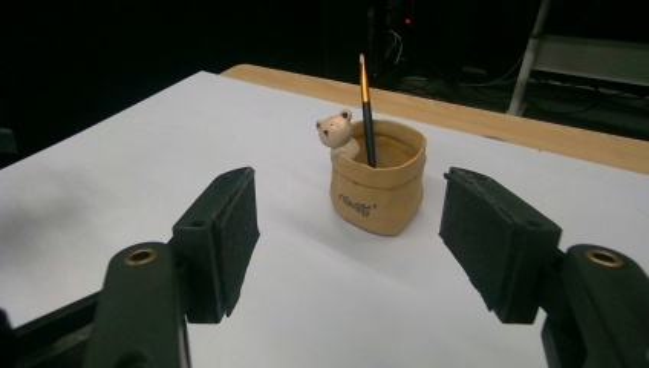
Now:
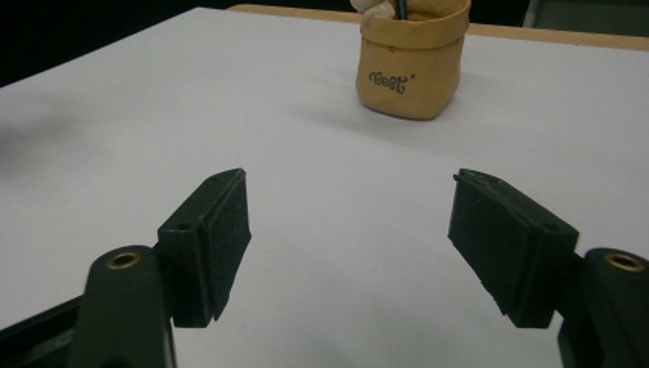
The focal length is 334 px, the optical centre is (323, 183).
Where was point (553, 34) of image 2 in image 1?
[526, 123]
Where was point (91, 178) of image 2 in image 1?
[89, 279]
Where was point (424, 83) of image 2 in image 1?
[386, 211]
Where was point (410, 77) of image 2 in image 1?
[373, 206]
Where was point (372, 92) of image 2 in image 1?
[343, 208]
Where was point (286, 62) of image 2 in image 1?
[275, 148]
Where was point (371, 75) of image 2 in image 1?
[340, 196]
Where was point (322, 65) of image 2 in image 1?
[306, 155]
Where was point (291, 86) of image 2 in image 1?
[276, 181]
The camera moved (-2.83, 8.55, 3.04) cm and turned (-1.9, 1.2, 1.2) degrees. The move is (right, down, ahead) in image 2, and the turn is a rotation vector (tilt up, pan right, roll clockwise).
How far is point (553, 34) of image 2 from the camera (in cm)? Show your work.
In image 1: (526, 123)
Lens distortion: small
Without the rotation = (526, 123) rotated by (1.9, -1.2, -1.2) degrees = (516, 108)
Disparity in y = 108 - 34 = 74 px
Pixels from centre = 108 - 183 = -75 px
Depth = (focal length · move down - pixels from centre · move ahead) / disparity = (334 · 8.55 - (-75) · 3.04) / 74 = (2855.7 - (-228)) / 74 = 3083.7 / 74 = 41.7 cm
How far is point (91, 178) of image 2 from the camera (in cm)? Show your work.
In image 1: (89, 279)
Lens distortion: small
Without the rotation = (89, 279) rotated by (1.9, -1.2, -1.2) degrees = (83, 273)
Disparity in y = 273 - 178 = 95 px
Pixels from centre = 273 - 183 = 90 px
Depth = (focal length · move down - pixels from centre · move ahead) / disparity = (334 · 8.55 - 90 · 3.04) / 95 = (2855.7 - 273.6) / 95 = 2582.1 / 95 = 27.2 cm
